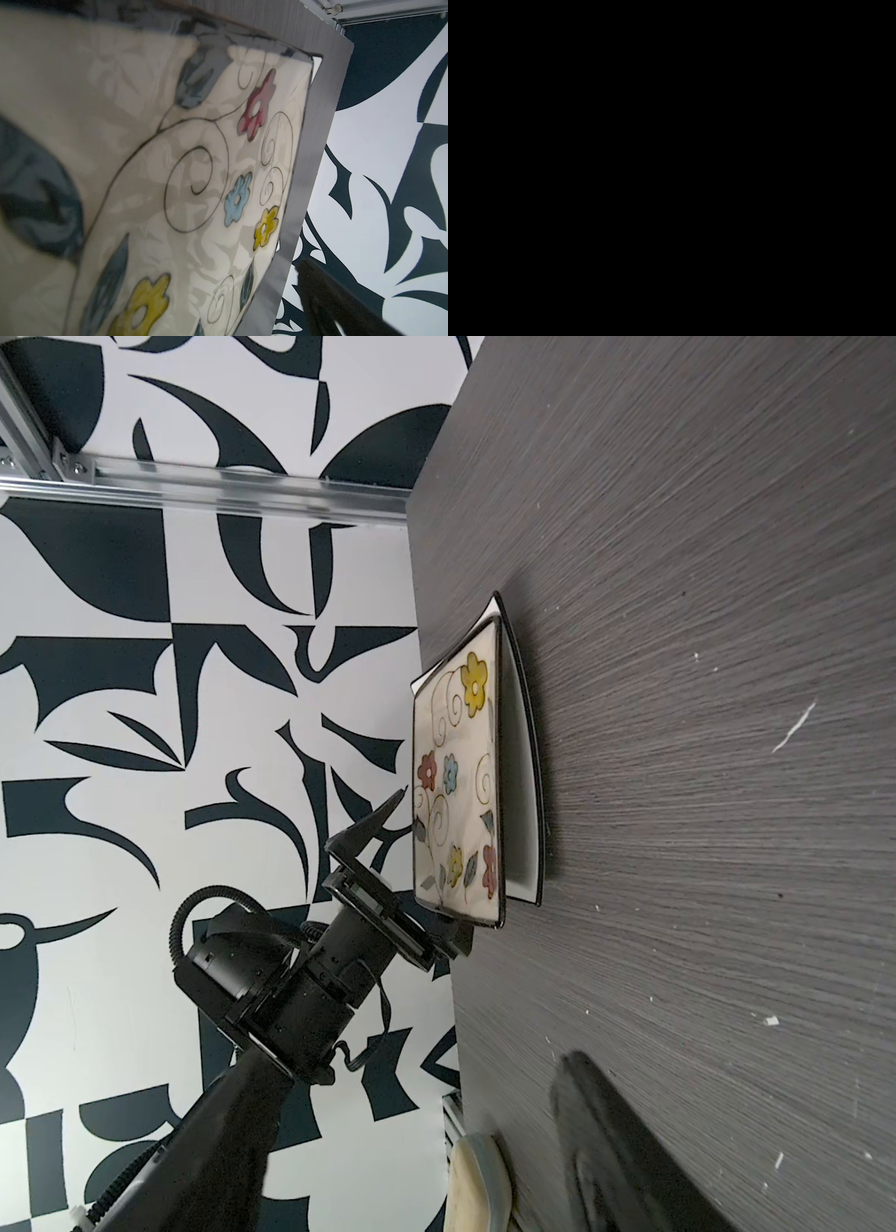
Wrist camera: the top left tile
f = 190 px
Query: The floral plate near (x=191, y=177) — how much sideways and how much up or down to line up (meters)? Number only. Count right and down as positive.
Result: [-0.006, -0.036]
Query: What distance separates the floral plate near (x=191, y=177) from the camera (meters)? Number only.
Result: 0.101
